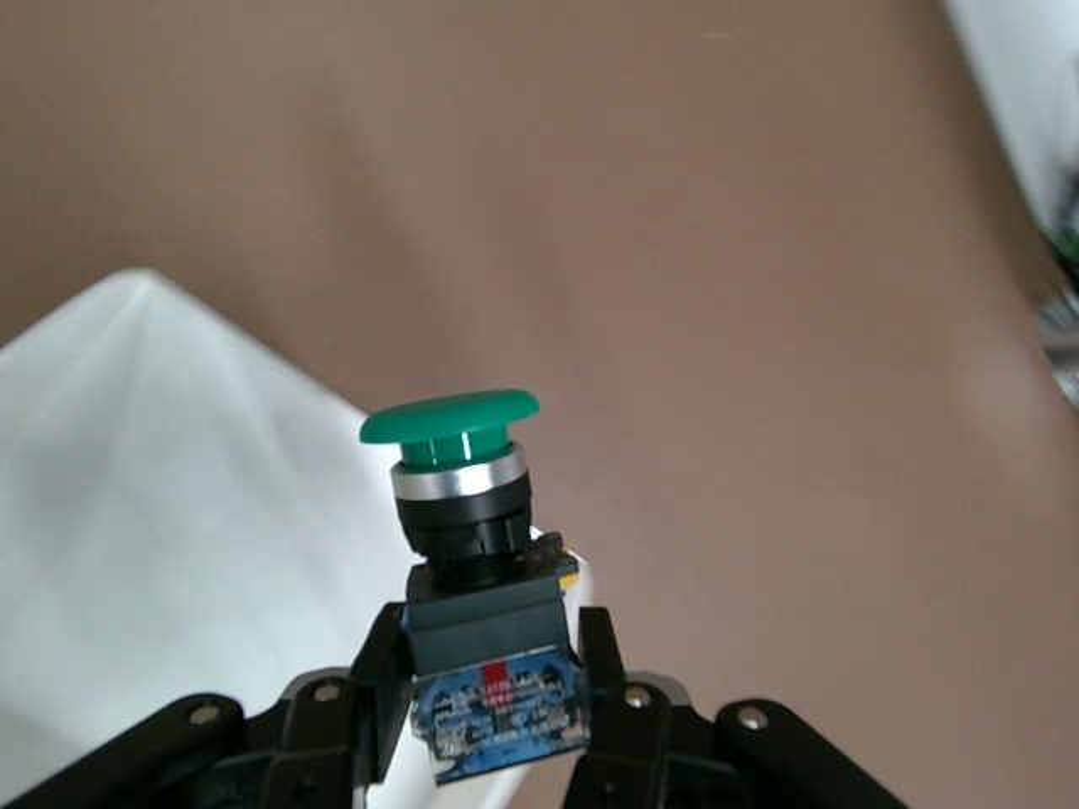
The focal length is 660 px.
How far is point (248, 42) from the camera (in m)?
0.387
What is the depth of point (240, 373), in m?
0.348
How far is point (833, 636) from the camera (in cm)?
45.8
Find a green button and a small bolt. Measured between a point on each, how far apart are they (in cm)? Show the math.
Green button: at (450, 430), depth ≈ 14.0 cm
Small bolt: at (751, 717), depth ≈ 10.7 cm
Difference in the image plane ≈ 7.1 cm
Depth difference = 14.0 − 10.7 = 3.3 cm
Total distance = √(difference in the image plane² + depth difference²) = √(7.1² + 3.3²) = 7.8 cm
